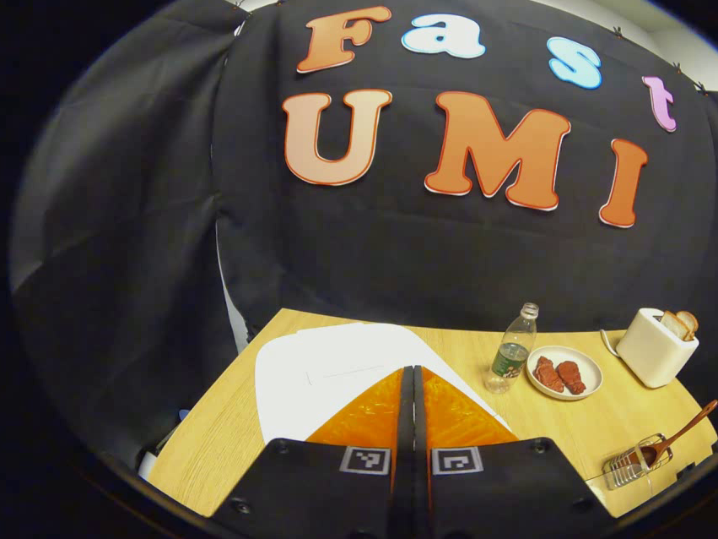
With pixel (414, 435) set to zero depth, the wooden table at (233, 426) sits at 30cm.
The plastic bottle at (512, 350) is at a depth of 39cm.
Checking pixel (557, 415) against pixel (524, 105), the farther from the camera turns out to be pixel (524, 105).
The estimated depth of pixel (578, 215) from the camera is 53cm.
